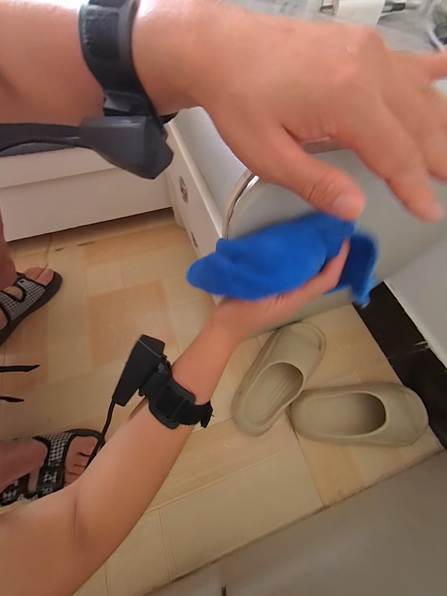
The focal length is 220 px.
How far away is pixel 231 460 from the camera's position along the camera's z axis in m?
0.445

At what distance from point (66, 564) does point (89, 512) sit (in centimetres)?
2.7

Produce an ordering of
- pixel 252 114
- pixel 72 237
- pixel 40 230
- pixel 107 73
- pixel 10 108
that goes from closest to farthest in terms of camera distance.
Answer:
pixel 252 114
pixel 107 73
pixel 10 108
pixel 40 230
pixel 72 237

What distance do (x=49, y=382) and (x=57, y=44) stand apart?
57.3 centimetres

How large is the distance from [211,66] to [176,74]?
0.078 ft

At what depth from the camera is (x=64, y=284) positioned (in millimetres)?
604

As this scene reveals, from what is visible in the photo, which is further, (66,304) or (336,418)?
(66,304)

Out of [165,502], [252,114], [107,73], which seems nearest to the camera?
[252,114]

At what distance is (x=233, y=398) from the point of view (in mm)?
479

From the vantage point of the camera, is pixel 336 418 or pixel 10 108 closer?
pixel 10 108

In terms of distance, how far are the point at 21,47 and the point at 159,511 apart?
63.1 cm

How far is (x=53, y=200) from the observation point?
51.5 centimetres

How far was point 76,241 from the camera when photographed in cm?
66.2

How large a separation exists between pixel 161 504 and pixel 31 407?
1.101 feet

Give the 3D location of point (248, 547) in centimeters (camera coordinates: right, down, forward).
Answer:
(4.4, 43.0, 37.4)

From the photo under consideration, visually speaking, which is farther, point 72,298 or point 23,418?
point 72,298

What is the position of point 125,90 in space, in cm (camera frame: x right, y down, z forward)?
(-6.6, -13.9, 14.5)

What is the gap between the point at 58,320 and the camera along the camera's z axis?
0.559 m

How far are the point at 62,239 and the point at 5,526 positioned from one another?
27.57 inches

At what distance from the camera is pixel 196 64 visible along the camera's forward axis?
11.5 cm

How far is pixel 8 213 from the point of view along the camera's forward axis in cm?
50.2

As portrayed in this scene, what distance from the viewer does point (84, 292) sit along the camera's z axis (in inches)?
23.24

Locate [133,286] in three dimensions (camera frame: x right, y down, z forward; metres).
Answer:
(-0.246, -0.031, 0.595)
